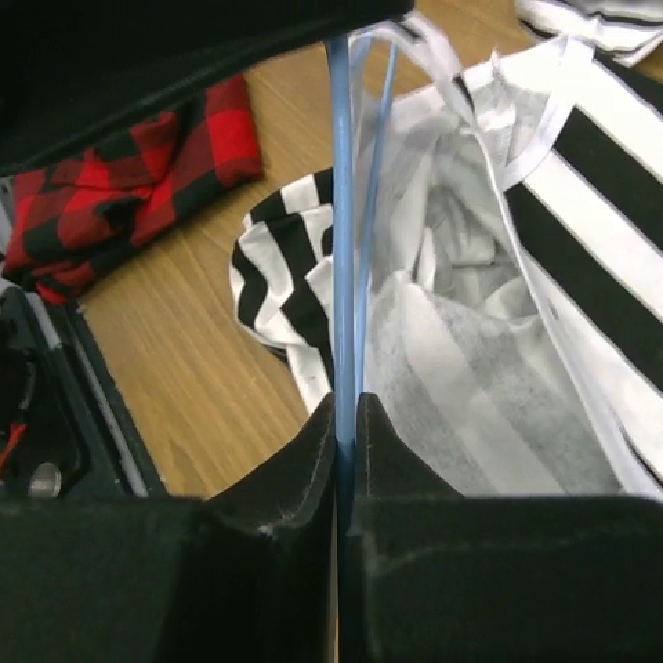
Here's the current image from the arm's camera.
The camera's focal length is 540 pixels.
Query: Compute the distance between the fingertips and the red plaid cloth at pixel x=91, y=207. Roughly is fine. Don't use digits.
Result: thirty-one centimetres
